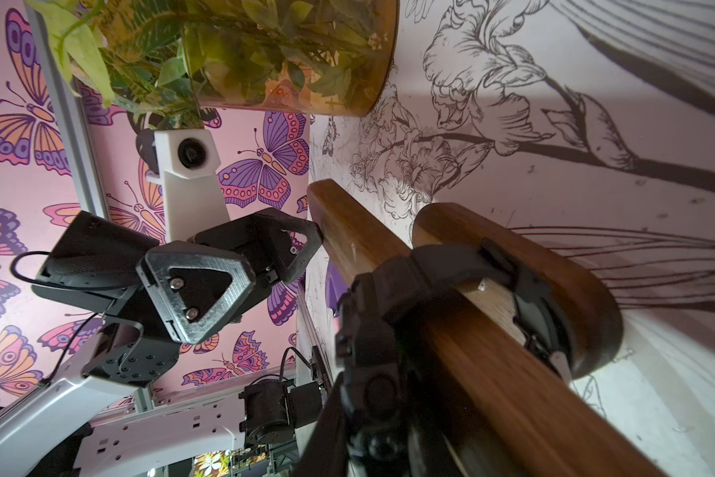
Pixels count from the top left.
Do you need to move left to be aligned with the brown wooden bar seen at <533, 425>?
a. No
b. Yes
a
